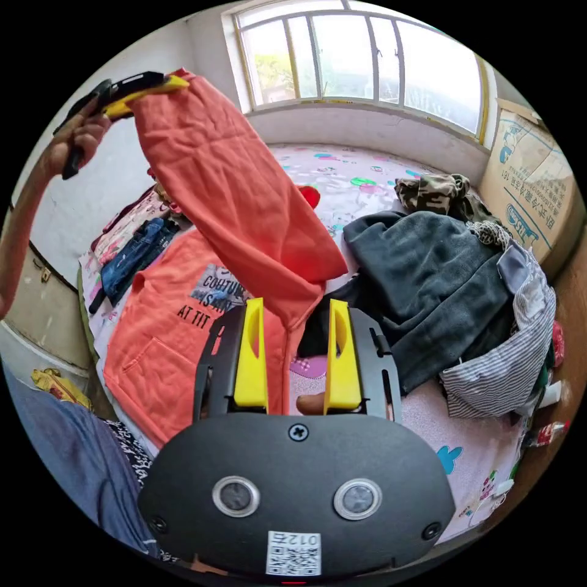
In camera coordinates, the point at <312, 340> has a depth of 16 inches.
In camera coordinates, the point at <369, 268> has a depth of 17 inches.
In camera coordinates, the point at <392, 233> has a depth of 20 inches.
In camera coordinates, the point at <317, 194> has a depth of 22 inches.
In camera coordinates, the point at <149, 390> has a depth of 13 inches.
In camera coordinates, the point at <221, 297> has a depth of 19 inches.
